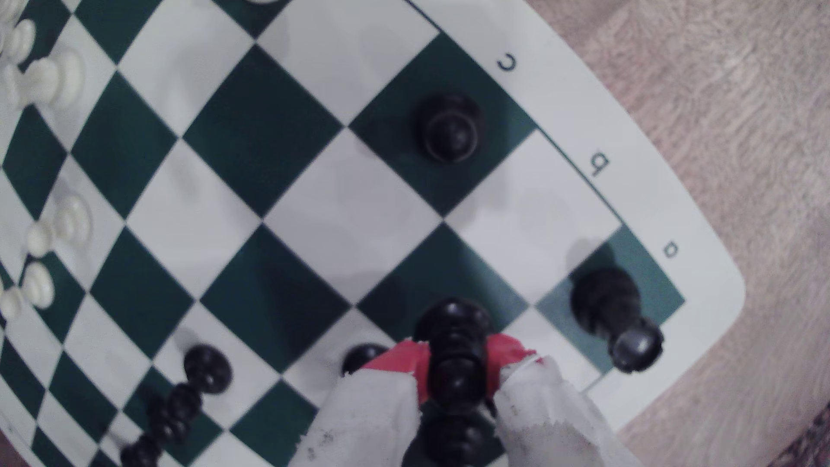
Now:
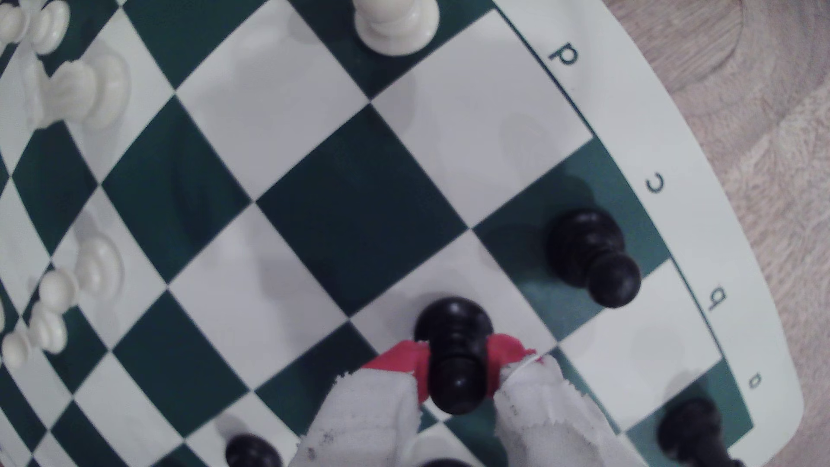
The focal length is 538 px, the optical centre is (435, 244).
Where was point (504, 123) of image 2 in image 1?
[362, 36]
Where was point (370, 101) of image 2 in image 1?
[255, 42]
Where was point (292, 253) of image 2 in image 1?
[212, 172]
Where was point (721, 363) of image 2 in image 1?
[623, 230]
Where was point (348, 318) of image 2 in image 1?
[261, 220]
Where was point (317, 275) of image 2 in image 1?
[233, 187]
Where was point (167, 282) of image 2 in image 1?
[125, 218]
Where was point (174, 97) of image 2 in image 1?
[117, 72]
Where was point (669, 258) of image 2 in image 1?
[537, 129]
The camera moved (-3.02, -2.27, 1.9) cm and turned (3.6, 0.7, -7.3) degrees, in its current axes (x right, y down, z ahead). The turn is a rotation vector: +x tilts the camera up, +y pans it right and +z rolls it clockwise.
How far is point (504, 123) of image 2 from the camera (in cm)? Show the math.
In image 1: (362, 36)
Lens distortion: too large to triangulate
Depth ≈ 11.8 cm
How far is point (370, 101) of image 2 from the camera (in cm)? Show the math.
In image 1: (255, 42)
Lens distortion: too large to triangulate
Depth ≈ 11.8 cm
